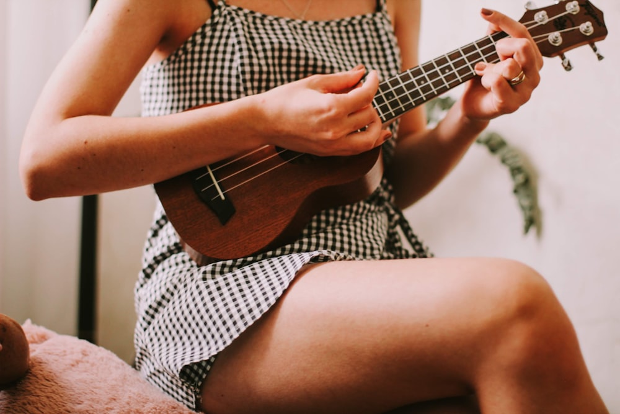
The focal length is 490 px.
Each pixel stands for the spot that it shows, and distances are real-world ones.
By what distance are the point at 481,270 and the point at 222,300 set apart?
0.30m

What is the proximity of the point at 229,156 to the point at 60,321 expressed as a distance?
1028 millimetres

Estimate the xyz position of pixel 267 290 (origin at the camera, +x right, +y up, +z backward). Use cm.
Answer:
(-5, -10, -57)

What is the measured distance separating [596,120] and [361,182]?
70cm

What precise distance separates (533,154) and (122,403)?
1.06m

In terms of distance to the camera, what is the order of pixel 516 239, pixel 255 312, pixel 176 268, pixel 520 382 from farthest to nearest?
pixel 516 239 > pixel 176 268 > pixel 255 312 > pixel 520 382

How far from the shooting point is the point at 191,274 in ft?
2.24

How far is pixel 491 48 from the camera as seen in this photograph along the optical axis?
0.79m

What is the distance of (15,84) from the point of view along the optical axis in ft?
3.88

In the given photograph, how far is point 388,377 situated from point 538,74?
52 cm

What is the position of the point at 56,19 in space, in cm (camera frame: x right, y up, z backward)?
(-68, 50, -132)

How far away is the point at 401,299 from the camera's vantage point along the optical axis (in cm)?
49

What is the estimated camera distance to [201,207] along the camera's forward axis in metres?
0.69

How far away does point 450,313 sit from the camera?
465mm

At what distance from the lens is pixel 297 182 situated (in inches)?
28.6

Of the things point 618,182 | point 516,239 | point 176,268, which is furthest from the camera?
point 516,239

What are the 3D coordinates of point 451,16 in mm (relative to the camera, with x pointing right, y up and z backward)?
(393, 530, -1367)

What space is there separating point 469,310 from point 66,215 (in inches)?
50.1

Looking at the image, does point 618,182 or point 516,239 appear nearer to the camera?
point 618,182

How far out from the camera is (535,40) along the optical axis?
0.83m

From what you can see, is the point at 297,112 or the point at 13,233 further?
the point at 13,233

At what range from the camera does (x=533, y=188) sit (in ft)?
3.93

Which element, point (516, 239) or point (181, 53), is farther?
point (516, 239)
